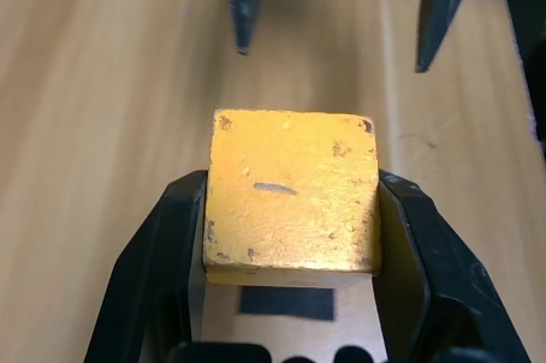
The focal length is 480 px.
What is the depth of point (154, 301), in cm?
7.6
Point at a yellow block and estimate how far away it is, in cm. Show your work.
Pixel: (292, 213)
Endpoints: (207, 197), (376, 200)
Span in the image = √((376 − 207)² + (200 − 197)²) = 169 px
True span ≈ 3.8 cm
Distance from the camera = focal length × true span / span in the image = 480 × 3.8 / 169 = 10.8 cm
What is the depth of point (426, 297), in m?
0.08
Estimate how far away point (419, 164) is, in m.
0.28
